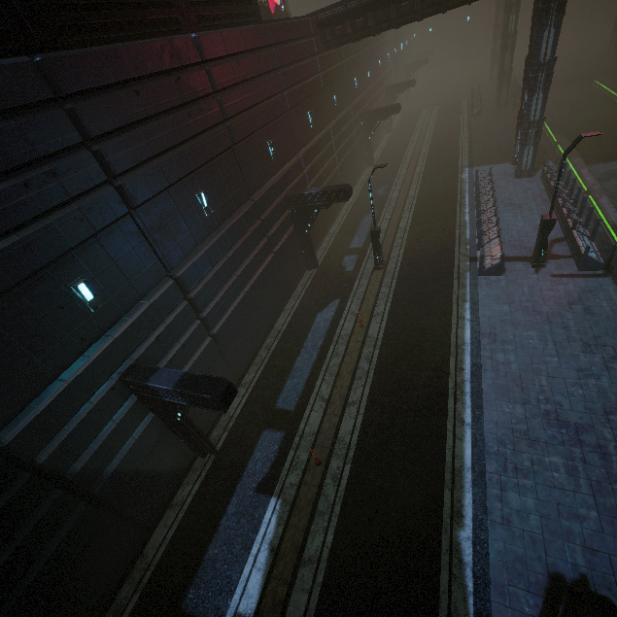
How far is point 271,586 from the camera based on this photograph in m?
8.35

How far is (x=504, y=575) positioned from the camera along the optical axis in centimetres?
740

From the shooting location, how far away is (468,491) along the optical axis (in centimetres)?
884

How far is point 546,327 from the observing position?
12.2 meters

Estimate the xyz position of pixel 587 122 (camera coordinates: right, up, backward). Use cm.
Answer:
(2581, 1716, -2874)

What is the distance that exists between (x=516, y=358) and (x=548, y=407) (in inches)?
81.6

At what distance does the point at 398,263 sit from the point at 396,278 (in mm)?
1399

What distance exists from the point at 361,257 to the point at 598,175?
17.9m

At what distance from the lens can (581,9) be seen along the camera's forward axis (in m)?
51.1

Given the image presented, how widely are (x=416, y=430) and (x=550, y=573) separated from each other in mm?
4317

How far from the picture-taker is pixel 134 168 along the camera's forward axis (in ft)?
29.9

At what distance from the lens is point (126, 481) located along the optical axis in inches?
362

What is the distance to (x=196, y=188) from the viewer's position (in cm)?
1147

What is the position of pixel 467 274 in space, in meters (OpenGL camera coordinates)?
(8.06, 1.72, -15.70)

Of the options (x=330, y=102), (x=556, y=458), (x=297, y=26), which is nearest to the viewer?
(x=556, y=458)

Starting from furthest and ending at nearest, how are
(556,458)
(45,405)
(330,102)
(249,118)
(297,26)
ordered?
(330,102) > (297,26) > (249,118) > (556,458) > (45,405)

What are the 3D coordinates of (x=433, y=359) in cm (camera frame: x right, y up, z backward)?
(501, -205, -1241)

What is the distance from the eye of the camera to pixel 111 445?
28.6 feet

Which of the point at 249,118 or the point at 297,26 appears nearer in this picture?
the point at 249,118

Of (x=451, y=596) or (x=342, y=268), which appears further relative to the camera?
(x=342, y=268)

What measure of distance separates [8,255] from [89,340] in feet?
8.81

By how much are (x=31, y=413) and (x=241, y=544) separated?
6718mm

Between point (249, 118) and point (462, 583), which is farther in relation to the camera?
point (249, 118)
